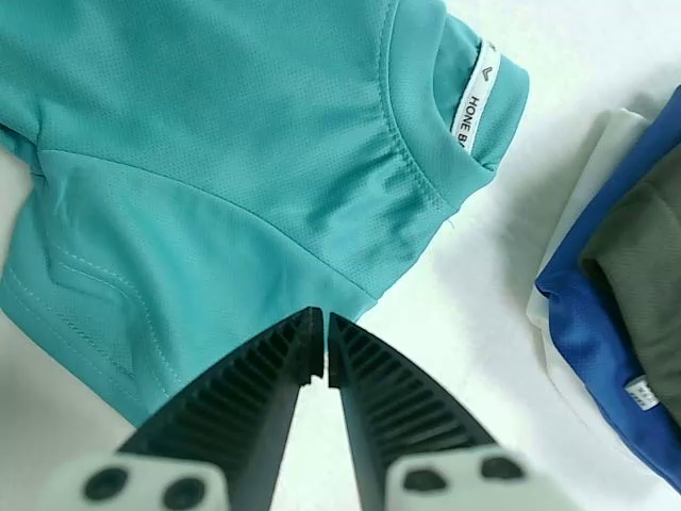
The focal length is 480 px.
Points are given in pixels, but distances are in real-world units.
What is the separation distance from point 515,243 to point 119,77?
17.9cm

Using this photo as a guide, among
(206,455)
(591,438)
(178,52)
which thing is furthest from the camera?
(591,438)

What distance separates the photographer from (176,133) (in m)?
0.186

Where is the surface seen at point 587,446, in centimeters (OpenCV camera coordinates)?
(11.7, 9.4, 23.7)

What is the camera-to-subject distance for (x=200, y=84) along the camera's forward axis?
0.186m

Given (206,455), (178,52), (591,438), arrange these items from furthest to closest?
(591,438) → (178,52) → (206,455)

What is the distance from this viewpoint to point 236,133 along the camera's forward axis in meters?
0.190

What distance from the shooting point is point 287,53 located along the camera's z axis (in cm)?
18.8

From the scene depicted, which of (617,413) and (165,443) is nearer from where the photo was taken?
(165,443)

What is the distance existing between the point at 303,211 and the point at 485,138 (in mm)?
82

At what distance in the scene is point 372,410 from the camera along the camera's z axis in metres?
0.094

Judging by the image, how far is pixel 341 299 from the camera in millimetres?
198

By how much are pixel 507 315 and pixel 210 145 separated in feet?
0.495

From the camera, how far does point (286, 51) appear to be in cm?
18.8

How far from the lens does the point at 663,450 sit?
0.205 m

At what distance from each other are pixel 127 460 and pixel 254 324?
12.6 cm

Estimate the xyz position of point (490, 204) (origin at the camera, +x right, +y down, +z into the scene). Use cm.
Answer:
(6.4, -2.3, 21.9)

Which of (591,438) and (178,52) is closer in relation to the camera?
(178,52)

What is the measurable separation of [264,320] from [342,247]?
0.147ft

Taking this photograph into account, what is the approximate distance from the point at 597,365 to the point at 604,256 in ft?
0.158

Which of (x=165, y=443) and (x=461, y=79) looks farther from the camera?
(x=461, y=79)

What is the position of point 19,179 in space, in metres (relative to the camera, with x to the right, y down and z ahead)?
(-0.125, -0.029, 0.182)

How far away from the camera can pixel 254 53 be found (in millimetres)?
186
